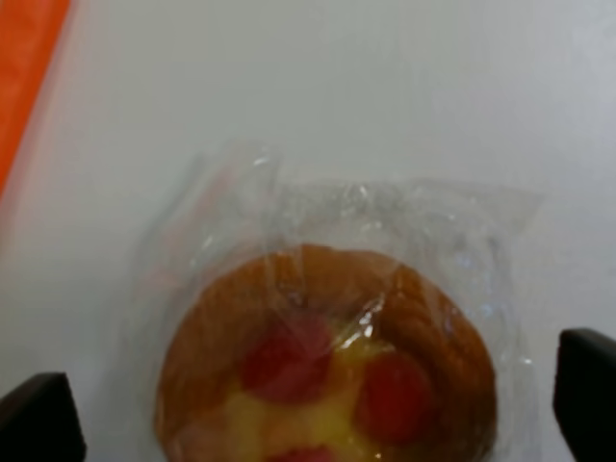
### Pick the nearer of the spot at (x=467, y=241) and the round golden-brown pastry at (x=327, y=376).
round golden-brown pastry at (x=327, y=376)

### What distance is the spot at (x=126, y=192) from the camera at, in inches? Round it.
6

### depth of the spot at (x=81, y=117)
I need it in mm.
153

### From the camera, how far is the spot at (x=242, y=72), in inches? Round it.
6

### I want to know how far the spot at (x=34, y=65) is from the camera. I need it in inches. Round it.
6

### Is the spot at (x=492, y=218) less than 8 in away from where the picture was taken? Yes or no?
yes

